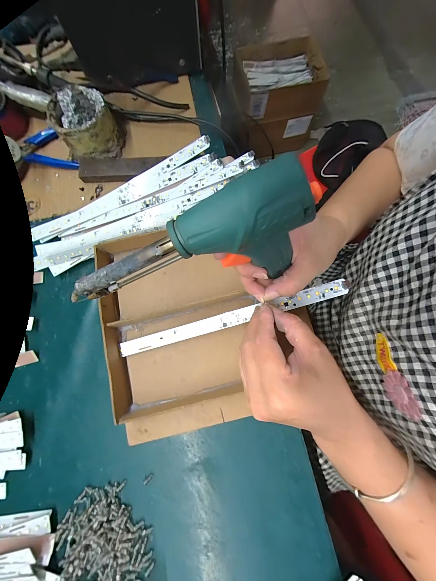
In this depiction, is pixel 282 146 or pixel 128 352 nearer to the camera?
pixel 128 352

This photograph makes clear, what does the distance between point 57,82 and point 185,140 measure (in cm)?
20.0

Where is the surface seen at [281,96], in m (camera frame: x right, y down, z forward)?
(0.264, -0.806, 0.897)

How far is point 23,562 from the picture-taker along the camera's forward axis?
22.1 cm

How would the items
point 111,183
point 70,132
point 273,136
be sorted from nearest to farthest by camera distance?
1. point 70,132
2. point 111,183
3. point 273,136

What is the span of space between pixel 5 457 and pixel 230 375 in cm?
27.9

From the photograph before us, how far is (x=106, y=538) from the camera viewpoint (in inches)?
9.31

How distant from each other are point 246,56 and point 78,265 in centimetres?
112.9

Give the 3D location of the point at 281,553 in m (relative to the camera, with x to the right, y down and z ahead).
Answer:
(0.071, 0.291, 0.240)

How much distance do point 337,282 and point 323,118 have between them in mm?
1395

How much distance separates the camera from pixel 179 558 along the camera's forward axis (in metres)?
0.24

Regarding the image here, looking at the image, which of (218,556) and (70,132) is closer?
(218,556)

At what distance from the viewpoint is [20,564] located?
22.2 centimetres

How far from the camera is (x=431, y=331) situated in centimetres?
15.5

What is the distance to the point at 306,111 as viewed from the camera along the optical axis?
1024 mm

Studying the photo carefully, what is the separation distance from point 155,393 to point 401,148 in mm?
427

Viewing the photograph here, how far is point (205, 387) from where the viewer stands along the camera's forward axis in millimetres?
272

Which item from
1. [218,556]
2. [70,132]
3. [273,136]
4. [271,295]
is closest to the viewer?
[271,295]

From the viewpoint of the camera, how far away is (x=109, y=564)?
23.3 centimetres

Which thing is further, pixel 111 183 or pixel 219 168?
pixel 111 183

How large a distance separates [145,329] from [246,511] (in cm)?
24.3

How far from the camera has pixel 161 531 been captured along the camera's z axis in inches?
9.70

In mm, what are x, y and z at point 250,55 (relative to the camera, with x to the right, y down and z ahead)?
(134, -957, 881)
